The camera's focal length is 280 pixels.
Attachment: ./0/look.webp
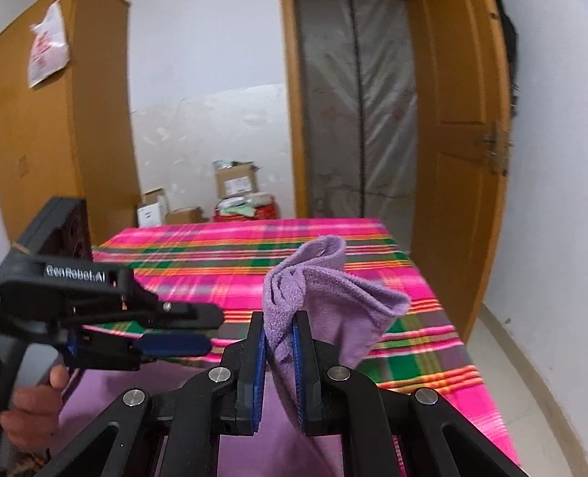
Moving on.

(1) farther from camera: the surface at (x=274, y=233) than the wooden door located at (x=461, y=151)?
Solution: No
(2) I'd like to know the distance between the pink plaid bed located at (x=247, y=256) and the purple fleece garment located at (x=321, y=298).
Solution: 44.4 cm
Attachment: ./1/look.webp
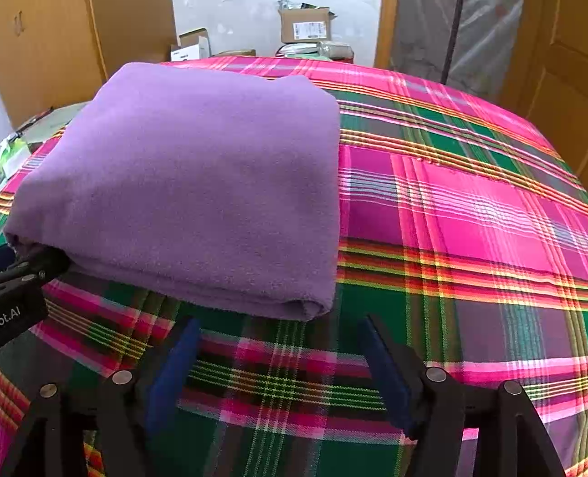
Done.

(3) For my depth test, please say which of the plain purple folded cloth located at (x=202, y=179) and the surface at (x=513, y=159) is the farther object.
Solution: The surface at (x=513, y=159)
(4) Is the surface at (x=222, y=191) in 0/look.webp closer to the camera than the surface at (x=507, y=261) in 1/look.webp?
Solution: No
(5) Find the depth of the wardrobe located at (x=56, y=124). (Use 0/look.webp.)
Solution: 85.9 cm
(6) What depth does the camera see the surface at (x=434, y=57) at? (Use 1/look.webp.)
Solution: 119.1 cm
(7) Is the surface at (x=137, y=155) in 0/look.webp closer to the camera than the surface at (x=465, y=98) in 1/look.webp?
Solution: No
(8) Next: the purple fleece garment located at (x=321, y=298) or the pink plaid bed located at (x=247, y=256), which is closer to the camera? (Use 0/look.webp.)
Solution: The purple fleece garment
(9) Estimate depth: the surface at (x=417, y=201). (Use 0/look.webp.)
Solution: 181.5 cm
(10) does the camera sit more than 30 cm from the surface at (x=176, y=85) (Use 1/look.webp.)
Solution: No
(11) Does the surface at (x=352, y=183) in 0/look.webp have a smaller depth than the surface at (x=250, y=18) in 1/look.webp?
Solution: No
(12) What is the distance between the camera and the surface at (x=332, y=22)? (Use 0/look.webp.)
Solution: 143.8 cm
